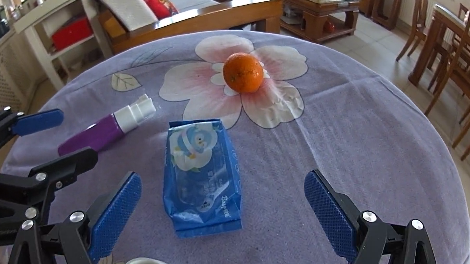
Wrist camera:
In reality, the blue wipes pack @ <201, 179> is 50mm wide.
